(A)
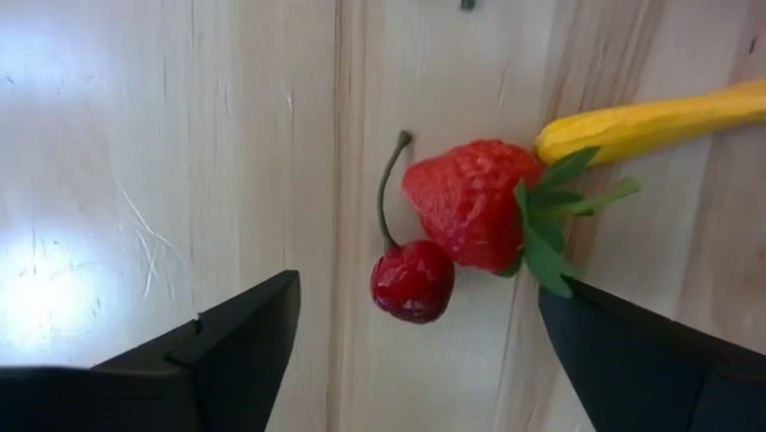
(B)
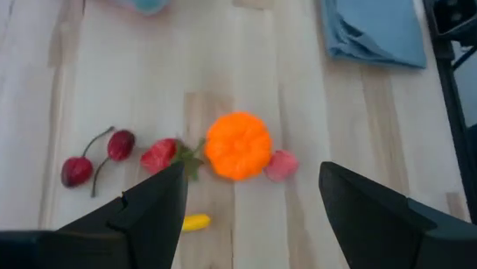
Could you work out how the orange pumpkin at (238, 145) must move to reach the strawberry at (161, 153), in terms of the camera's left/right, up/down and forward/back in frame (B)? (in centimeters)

left 5.5 centimeters, down 0.5 centimeters, back 0.3 centimeters

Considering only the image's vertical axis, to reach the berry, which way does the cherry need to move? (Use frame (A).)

up

